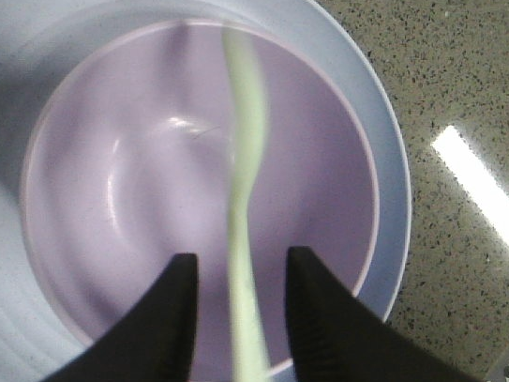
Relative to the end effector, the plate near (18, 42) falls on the left.
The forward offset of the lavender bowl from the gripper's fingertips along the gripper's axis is 0.092 m.
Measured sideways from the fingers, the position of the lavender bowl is 0.050 m to the left.
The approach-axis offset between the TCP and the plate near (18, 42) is 0.099 m.
